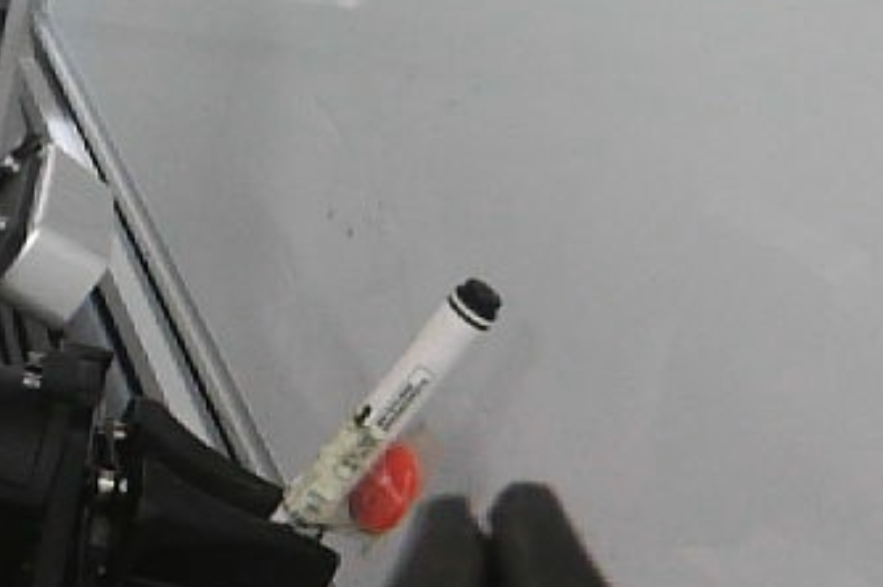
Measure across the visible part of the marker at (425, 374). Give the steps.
True size ≈ 9.0 cm
Opposite edges: (303, 522), (494, 292)
Size in the image = sqrt((494 - 303)^2 + (522 - 292)^2) = 299 px
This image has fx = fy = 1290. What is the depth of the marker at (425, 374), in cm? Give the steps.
Depth = focal length * true size / size in the image = 1290 * 9.0 / 299 = 38.8 cm
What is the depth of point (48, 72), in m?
0.925
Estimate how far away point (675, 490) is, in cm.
35.4
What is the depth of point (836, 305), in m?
0.308
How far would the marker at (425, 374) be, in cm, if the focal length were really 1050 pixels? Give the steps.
Depth = focal length * true size / size in the image = 1050 * 9.0 / 299 = 31.6 cm
